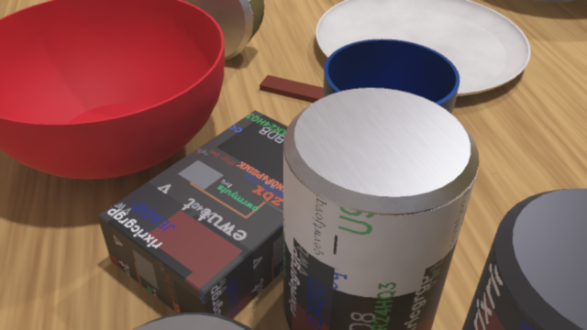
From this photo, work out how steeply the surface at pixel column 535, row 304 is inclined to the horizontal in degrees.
45
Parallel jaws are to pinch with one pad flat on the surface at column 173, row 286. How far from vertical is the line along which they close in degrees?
90
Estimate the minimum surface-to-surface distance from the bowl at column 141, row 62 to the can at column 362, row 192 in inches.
3.4
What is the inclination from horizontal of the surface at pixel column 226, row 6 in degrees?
90
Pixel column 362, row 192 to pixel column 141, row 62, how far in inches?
10.8
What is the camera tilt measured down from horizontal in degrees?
41
